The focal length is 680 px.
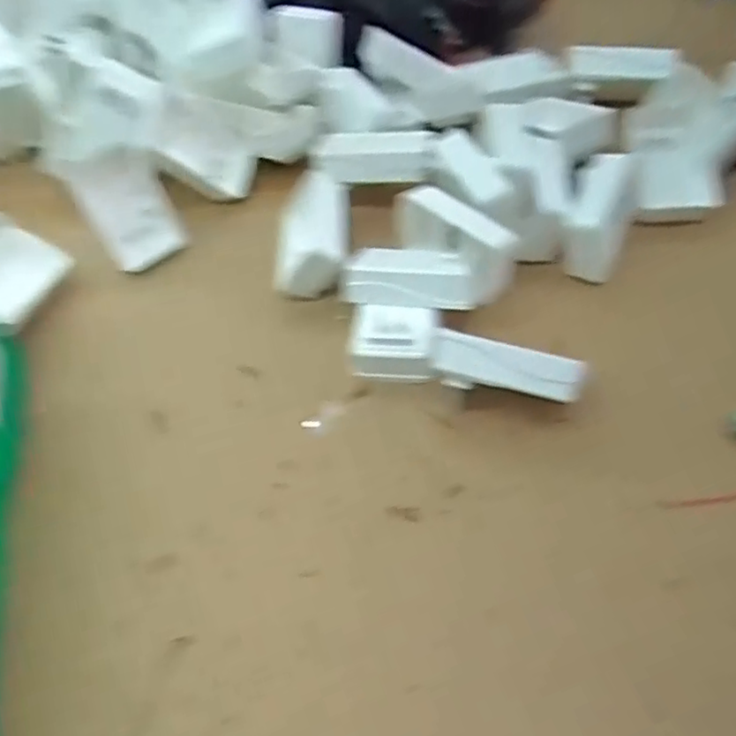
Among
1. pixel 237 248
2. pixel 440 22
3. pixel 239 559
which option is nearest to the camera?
pixel 239 559

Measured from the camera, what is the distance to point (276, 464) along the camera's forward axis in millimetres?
426

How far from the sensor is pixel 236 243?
0.559 meters

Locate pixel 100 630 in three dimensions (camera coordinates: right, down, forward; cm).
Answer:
(-14.6, 14.3, 37.3)

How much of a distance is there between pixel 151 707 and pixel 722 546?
0.318 meters

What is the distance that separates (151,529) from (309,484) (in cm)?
9.7

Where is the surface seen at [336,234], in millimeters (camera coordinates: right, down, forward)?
(-23, -99, 506)

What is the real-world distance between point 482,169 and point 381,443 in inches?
8.97

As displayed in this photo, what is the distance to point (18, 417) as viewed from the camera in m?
0.454

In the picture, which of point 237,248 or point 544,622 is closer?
point 544,622

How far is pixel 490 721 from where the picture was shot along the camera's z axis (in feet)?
1.088

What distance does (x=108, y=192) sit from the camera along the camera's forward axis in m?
0.522

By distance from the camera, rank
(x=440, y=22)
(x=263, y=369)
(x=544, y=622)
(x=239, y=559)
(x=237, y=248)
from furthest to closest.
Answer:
(x=440, y=22), (x=237, y=248), (x=263, y=369), (x=239, y=559), (x=544, y=622)

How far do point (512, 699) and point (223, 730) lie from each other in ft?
0.476

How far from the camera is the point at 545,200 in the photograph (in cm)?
49.7

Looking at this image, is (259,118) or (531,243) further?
(259,118)

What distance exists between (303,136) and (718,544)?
1.463 ft

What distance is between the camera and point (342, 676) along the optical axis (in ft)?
1.151

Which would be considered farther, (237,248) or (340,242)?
(237,248)

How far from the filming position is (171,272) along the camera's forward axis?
55.1 centimetres

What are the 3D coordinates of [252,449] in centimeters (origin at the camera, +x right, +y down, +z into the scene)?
(-7.3, 5.2, 43.5)

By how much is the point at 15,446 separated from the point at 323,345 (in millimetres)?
211

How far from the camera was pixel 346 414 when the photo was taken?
17.55 inches
